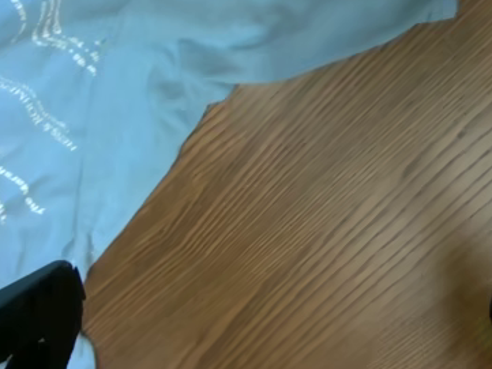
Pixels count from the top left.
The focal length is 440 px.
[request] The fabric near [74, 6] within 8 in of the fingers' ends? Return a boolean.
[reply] false
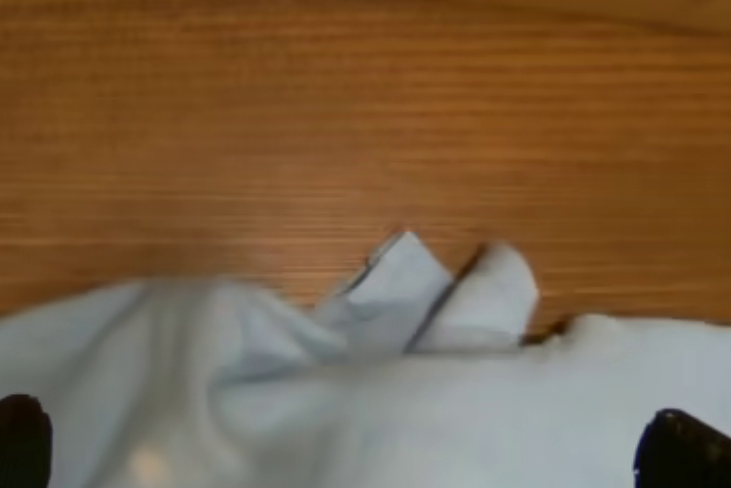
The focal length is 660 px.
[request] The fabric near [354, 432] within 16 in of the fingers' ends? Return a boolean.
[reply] true
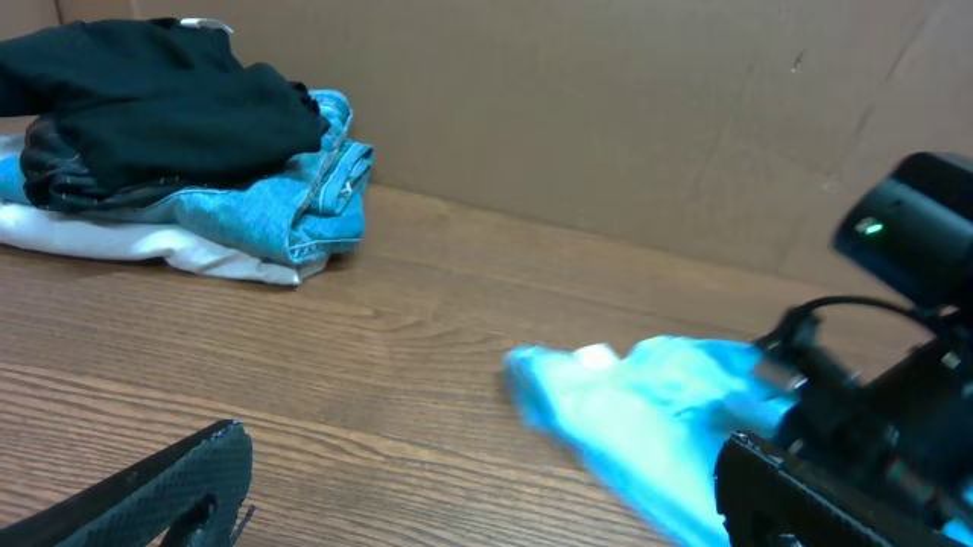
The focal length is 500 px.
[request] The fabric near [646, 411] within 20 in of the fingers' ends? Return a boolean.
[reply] true
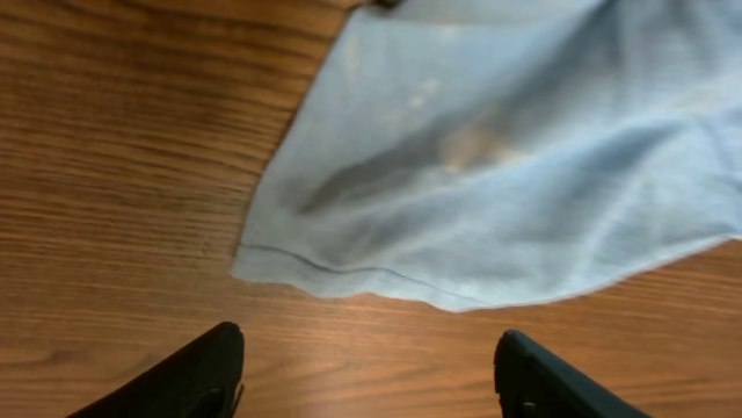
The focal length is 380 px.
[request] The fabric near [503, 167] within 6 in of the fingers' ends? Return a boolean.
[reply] true
